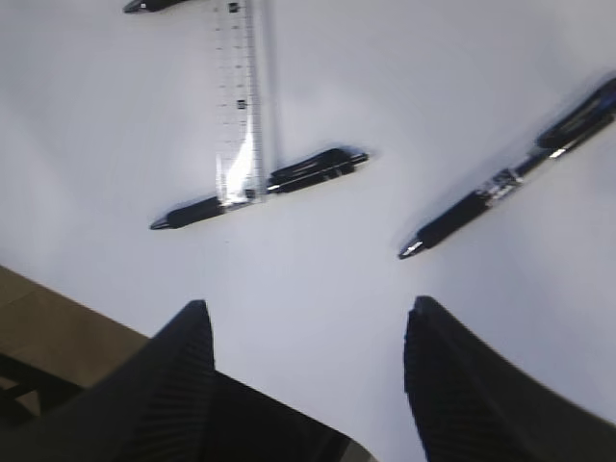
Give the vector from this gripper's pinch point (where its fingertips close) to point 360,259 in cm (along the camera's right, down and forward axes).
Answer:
(3.0, 0.1, 15.1)

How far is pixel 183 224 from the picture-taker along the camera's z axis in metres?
0.292

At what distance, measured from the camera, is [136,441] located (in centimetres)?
7.1

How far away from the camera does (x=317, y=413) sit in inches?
11.86

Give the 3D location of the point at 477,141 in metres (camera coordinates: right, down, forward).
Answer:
(0.086, -0.037, 0.242)

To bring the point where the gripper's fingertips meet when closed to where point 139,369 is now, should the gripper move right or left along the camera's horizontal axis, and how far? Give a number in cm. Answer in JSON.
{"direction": "left", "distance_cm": 2.9}

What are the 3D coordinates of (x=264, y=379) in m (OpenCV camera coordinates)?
(-0.030, 0.109, 0.308)

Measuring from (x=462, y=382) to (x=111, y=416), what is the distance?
0.187 feet

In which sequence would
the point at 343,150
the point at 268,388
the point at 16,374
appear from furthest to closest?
the point at 16,374 > the point at 268,388 > the point at 343,150

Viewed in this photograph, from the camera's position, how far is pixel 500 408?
2.81 inches

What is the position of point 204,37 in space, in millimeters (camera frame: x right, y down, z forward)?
(-60, -101, 272)

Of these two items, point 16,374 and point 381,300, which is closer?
point 381,300

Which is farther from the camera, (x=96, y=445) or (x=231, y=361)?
(x=231, y=361)

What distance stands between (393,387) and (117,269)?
0.196 meters

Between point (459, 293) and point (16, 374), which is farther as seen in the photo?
point (16, 374)

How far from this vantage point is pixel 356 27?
24.8 centimetres

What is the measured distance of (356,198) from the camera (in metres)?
0.266

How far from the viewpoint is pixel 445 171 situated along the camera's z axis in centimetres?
24.9

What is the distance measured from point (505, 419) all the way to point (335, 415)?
0.249m

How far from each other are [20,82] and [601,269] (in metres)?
0.363

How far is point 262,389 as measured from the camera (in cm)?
31.0

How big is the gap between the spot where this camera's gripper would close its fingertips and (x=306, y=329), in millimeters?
177

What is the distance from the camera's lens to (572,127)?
0.222 metres

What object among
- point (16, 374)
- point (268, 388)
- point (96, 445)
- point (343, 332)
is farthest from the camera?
point (16, 374)

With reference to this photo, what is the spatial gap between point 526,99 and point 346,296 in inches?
5.63

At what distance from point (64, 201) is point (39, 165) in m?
0.030

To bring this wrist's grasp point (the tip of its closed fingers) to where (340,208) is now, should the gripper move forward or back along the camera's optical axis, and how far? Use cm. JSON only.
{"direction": "forward", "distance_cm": 14.9}
